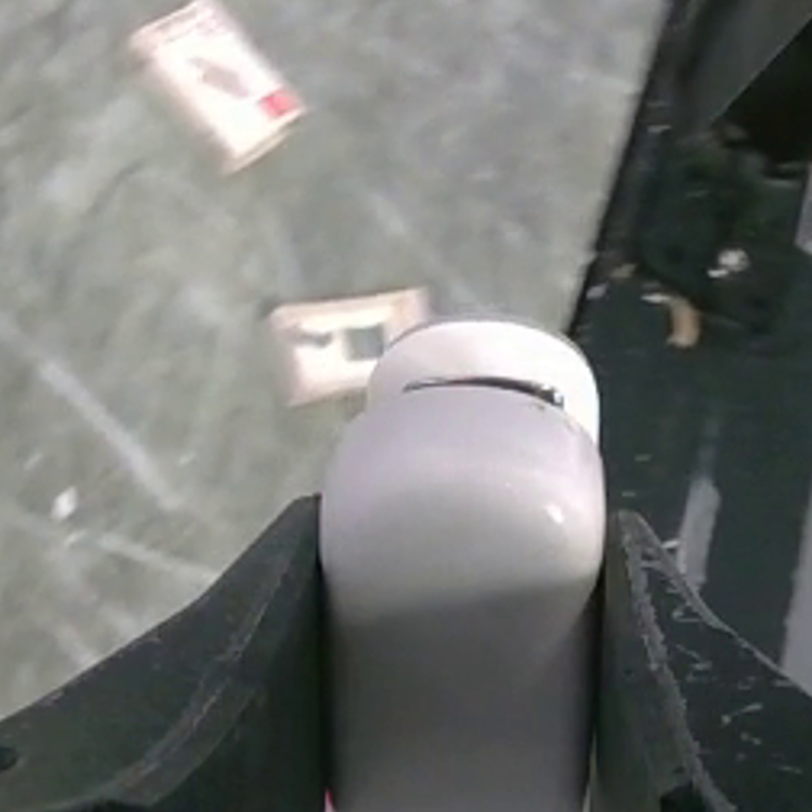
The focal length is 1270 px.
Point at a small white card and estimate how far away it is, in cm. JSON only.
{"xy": [198, 49], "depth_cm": 41.1}
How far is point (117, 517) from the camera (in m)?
0.372
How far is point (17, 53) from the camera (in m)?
0.399
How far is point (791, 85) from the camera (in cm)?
47.9
